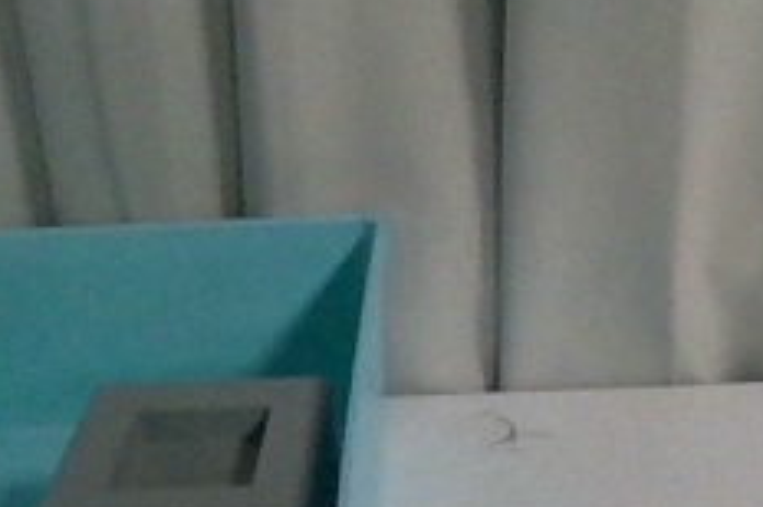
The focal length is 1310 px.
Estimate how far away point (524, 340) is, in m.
0.625
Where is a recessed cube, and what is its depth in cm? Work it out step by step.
Location: (208, 459)
Endpoints: (61, 468), (314, 458)
Size in the image = √((314 - 61)² + (468 - 458)²) = 253 px
True size ≈ 8.7 cm
Distance from the camera = focal length · true size / size in the image = 1310 · 8.7 / 253 = 45.0 cm
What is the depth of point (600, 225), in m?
0.586
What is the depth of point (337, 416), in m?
0.590
